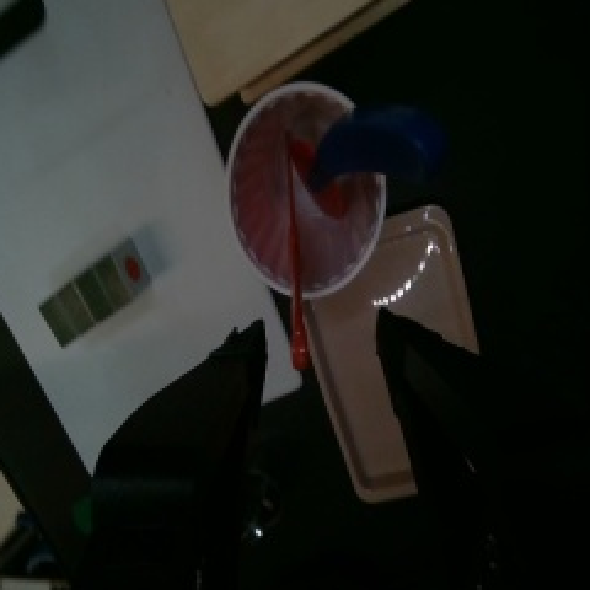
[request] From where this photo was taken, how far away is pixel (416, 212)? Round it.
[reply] That's 0.33 metres.
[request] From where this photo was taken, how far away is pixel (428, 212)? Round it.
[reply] That's 0.33 metres.
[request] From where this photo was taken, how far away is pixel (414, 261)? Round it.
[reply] That's 0.35 metres.
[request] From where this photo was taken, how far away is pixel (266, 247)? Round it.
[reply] That's 0.27 metres.
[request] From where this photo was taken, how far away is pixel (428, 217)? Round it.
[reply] That's 0.33 metres.
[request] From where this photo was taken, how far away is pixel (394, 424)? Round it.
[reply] That's 0.41 metres.
